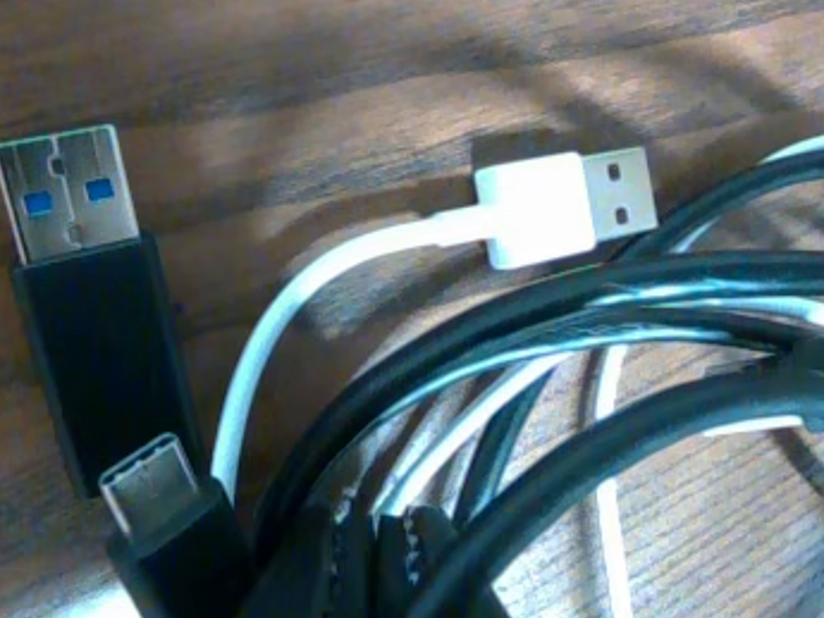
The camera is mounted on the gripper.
- camera range to the black USB plug at x=89, y=277: 8cm
- the black USB plug at x=89, y=277 major axis length: 3cm
